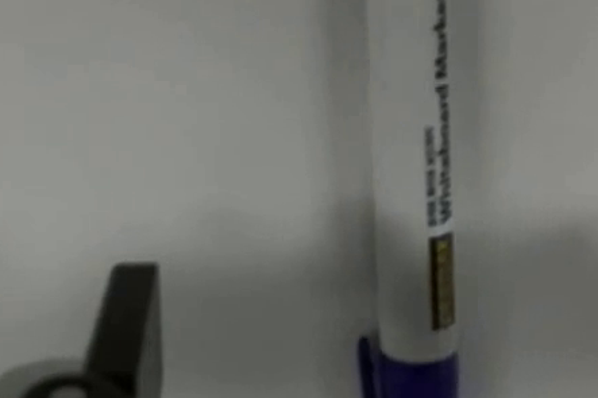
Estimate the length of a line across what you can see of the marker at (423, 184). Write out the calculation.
True size ≈ 1.5 cm
Edge pixels: (373, 185), (451, 184)
Size in the image = √((451 - 373)² + (185 - 184)²) = 78 px
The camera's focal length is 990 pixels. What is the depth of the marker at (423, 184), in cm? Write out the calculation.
Distance from the camera = focal length · true size / size in the image = 990 · 1.5 / 78 = 19.0 cm
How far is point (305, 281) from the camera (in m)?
0.209
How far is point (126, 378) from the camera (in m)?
0.126
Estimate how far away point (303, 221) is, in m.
0.205
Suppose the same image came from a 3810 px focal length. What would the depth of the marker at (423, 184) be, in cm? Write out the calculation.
Distance from the camera = focal length · true size / size in the image = 3810 · 1.5 / 78 = 73.3 cm
